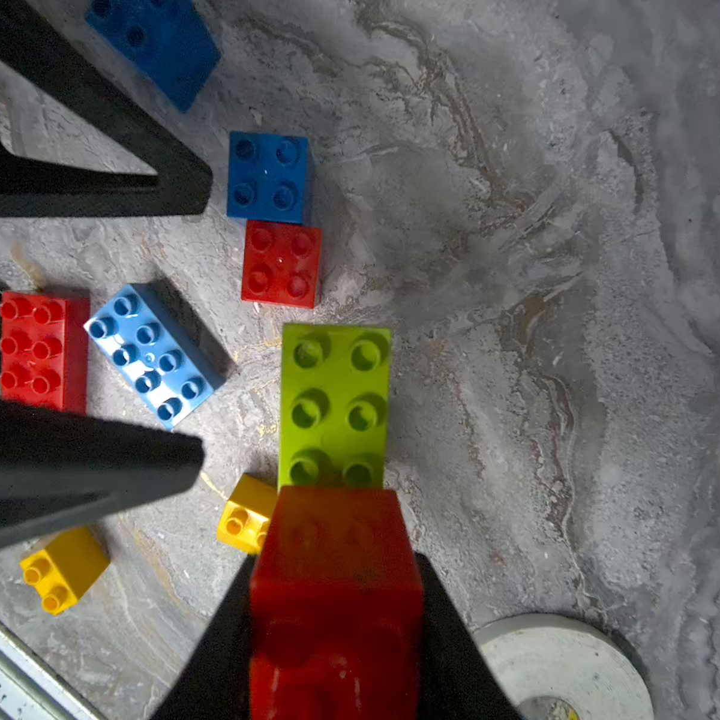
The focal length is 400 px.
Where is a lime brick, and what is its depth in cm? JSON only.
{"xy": [334, 398], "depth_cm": 11.5}
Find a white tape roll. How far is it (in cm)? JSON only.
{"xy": [563, 670], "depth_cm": 22.4}
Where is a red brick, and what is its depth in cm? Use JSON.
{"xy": [334, 624], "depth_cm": 7.4}
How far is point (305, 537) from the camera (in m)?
0.088
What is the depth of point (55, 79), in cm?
10.0
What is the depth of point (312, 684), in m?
0.073
